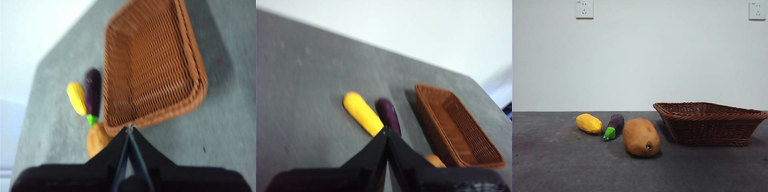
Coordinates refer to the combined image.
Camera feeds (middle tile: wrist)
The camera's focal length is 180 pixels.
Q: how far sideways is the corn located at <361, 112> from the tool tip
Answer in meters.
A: left by 0.057 meters
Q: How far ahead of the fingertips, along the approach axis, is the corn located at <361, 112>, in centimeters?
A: approximately 25.1 centimeters
